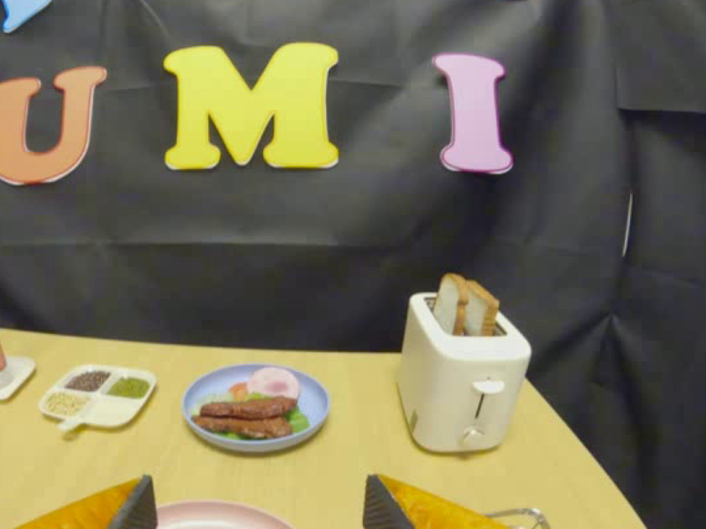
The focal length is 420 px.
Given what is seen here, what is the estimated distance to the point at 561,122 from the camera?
2.721 ft

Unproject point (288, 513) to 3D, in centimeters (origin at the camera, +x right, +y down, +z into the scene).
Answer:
(-5.4, 28.8, 35.3)

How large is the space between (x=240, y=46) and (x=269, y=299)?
2.000ft

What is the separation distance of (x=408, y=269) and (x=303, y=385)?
376mm

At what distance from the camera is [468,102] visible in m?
0.812

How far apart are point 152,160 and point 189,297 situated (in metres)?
0.331

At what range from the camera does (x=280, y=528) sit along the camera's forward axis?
0.306 metres

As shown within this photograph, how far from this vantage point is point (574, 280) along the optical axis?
0.876 m

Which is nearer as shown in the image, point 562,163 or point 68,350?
point 68,350

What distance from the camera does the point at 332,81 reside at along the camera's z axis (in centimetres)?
78.0

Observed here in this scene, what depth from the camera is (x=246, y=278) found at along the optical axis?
31.83 inches

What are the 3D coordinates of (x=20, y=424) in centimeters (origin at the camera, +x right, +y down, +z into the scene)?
(-43.6, 24.3, 39.2)

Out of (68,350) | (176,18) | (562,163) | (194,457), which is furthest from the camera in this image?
(562,163)

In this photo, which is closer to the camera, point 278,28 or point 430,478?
point 430,478

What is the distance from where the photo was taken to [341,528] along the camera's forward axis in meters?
0.341

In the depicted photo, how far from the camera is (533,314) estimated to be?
2.932ft

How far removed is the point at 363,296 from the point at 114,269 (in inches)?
20.30

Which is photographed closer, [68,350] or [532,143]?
[68,350]

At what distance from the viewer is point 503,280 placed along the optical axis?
885mm

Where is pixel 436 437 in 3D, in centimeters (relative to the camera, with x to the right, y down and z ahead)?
(11.0, 23.7, 46.8)

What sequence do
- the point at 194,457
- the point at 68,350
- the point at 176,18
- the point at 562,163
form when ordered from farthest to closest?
the point at 562,163 > the point at 176,18 > the point at 68,350 > the point at 194,457

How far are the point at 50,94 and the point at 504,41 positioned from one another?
1024 millimetres

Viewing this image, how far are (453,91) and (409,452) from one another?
77.2 centimetres
